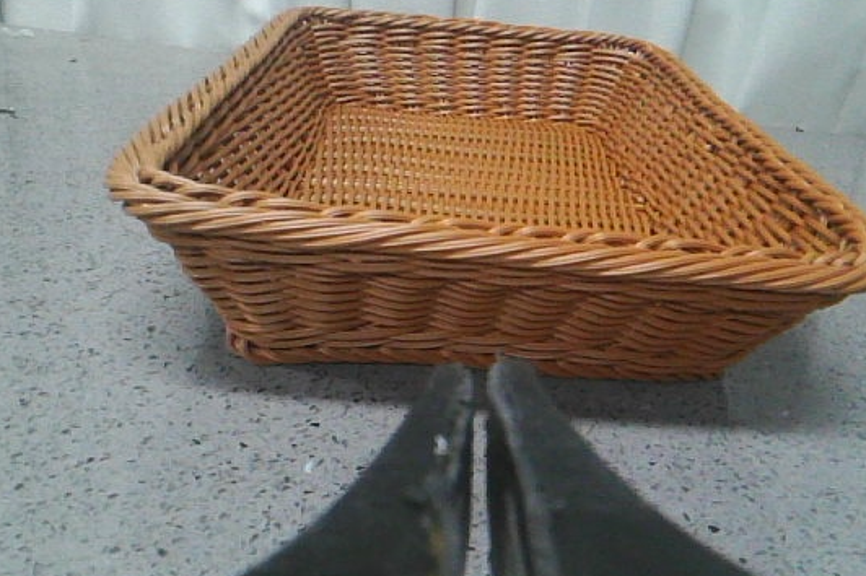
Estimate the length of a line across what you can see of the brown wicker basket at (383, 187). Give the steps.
Physical size: about 23.5 cm
Edge pixels: (108, 177), (859, 210)
Size in pixels = sqrt((859 - 108)^2 + (210 - 177)^2) = 752 px
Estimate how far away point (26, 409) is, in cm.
23.3
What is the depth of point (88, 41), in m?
0.62
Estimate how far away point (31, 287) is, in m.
0.29
